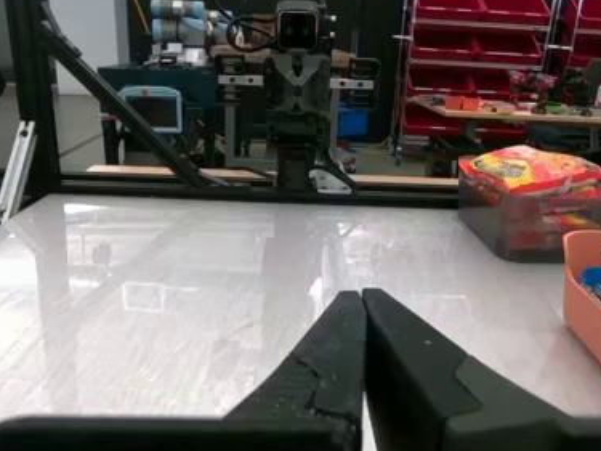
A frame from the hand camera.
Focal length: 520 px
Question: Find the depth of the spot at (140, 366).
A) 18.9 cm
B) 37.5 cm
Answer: B

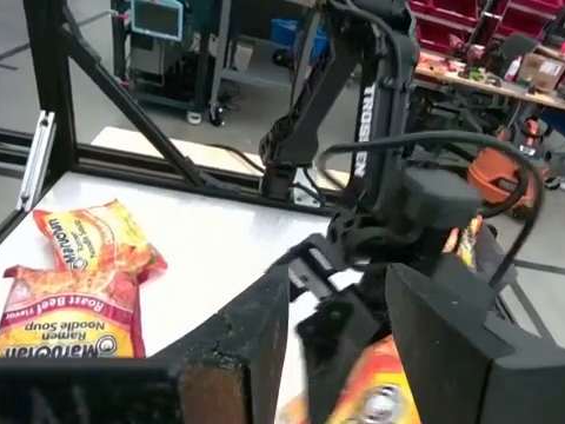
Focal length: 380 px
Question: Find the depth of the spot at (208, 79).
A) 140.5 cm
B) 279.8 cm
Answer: B

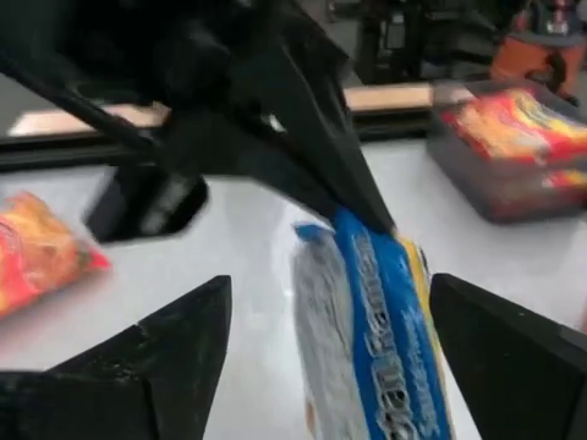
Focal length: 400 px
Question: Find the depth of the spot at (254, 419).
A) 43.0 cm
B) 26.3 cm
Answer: B

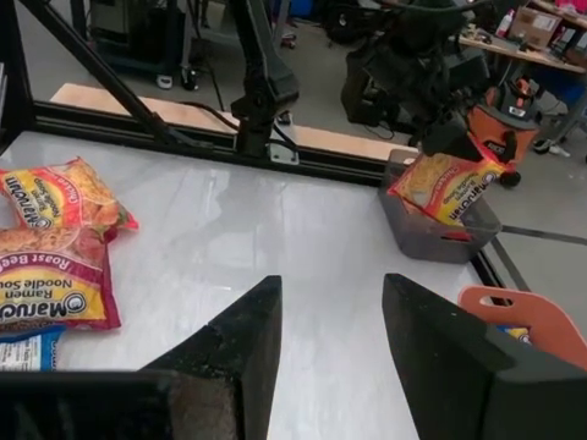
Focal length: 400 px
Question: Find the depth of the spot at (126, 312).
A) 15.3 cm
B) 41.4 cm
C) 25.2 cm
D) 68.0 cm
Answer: B

